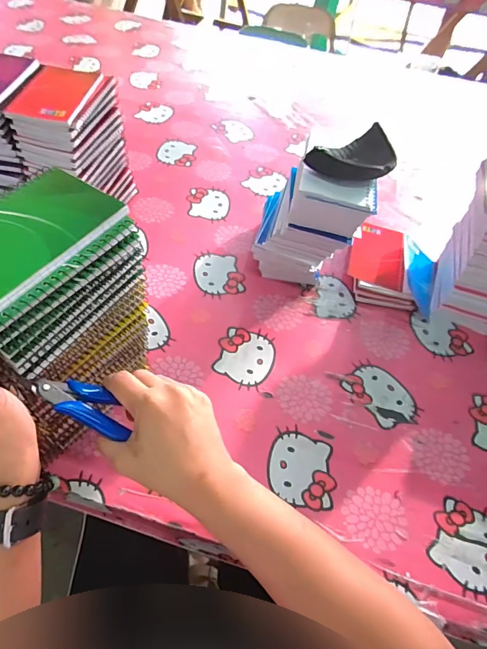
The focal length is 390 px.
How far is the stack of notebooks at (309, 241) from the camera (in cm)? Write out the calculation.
Opposite edges: (302, 164), (273, 279)
Physical size ≈ 16.4 cm
Size in pixels = √((302 - 273)² + (279 - 164)²) = 119 px
Distance from the camera = focal length · physical size / size in pixels = 390 · 16.4 / 119 = 53.7 cm
